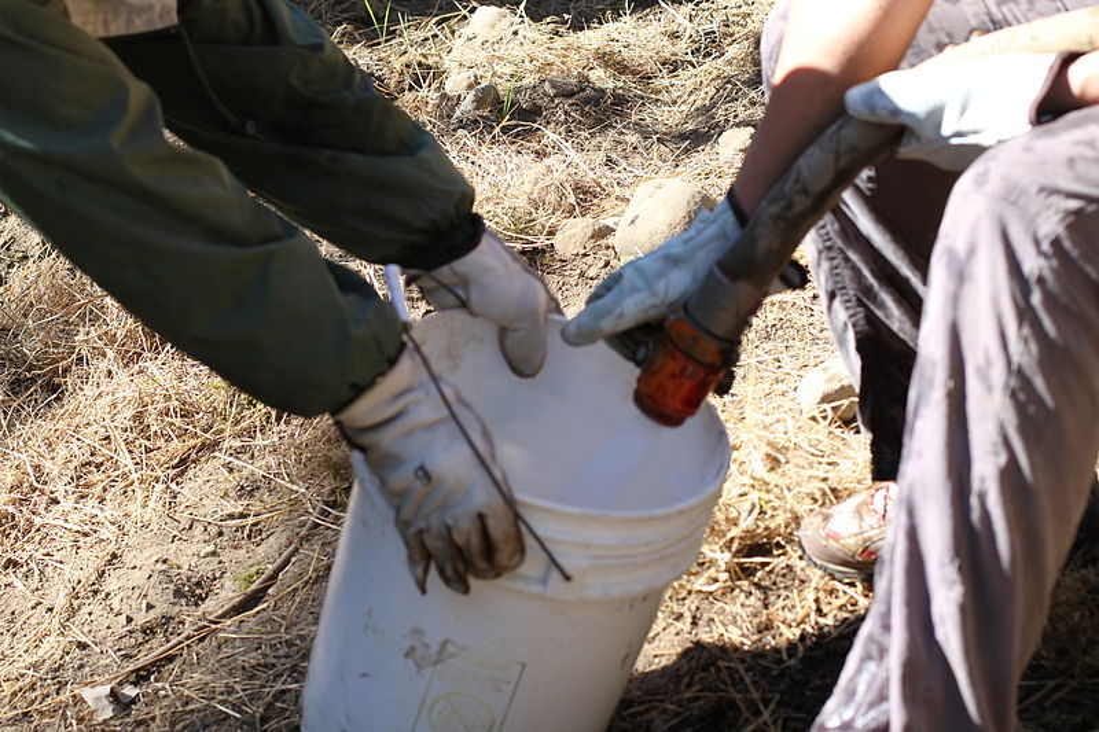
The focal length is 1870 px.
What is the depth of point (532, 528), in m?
1.285
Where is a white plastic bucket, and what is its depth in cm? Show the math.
Position in the image: (525, 613)
Edges: (372, 728), (706, 407)
Apparent span = √((706 − 372)² + (728 − 407)²) = 463 px
Actual span ≈ 33.8 cm
Depth = focal length × actual span ÷ apparent span = 1870 × 33.8 ÷ 463 = 136.5 cm
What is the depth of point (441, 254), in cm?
154.0
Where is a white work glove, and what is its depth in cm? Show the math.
Position in the image: (436, 475)
Edges: (383, 374), (488, 577)
Apparent span = √((488 − 383)² + (577 − 374)²) = 229 px
Actual span ≈ 16.1 cm
Depth = focal length × actual span ÷ apparent span = 1870 × 16.1 ÷ 229 = 131.5 cm
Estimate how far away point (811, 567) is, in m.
1.684
